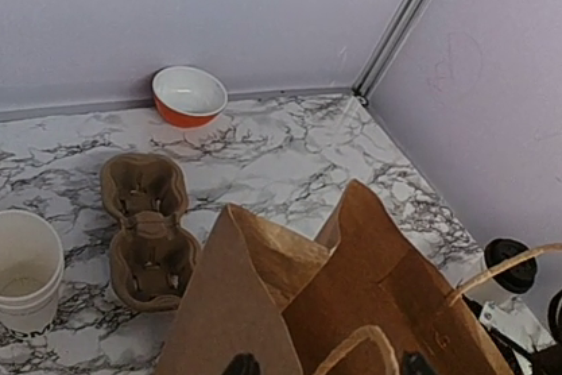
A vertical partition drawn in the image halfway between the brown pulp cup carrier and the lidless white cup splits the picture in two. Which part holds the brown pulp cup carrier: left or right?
right
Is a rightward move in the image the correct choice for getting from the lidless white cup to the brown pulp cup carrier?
yes
